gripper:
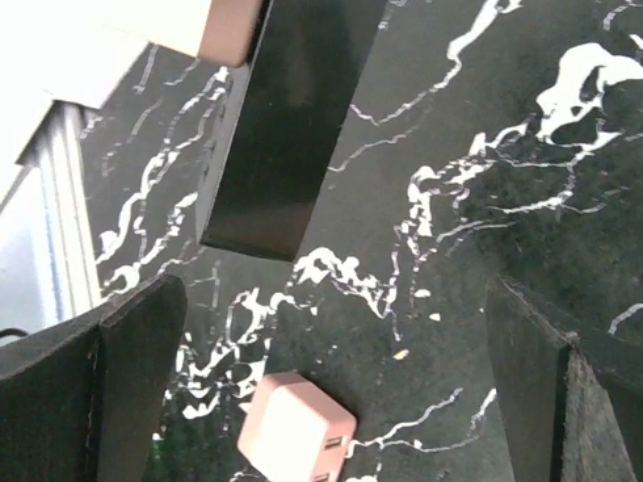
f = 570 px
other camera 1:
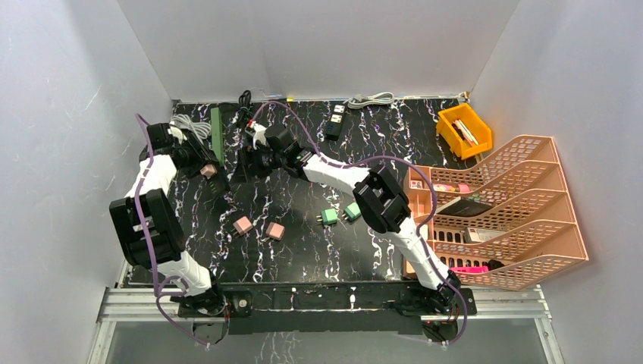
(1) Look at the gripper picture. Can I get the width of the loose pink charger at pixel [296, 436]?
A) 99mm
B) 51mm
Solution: B
